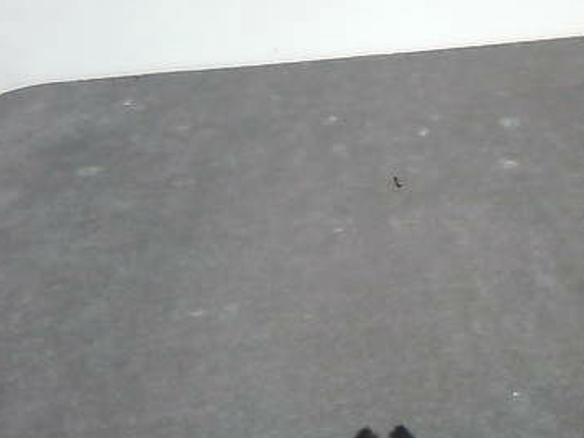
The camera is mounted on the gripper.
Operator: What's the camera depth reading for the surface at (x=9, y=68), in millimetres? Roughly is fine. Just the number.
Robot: 709
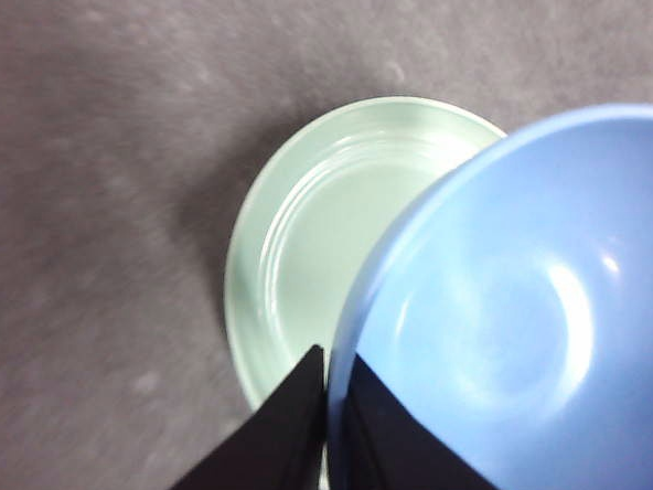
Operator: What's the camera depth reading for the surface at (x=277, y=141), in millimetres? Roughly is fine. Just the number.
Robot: 265
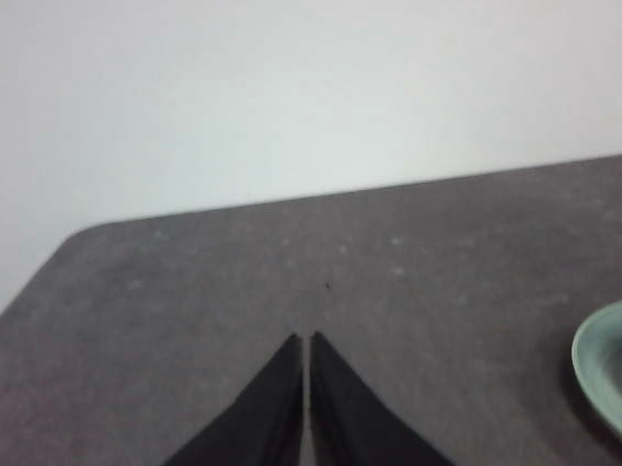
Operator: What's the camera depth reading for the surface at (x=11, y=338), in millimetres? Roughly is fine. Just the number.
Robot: 469
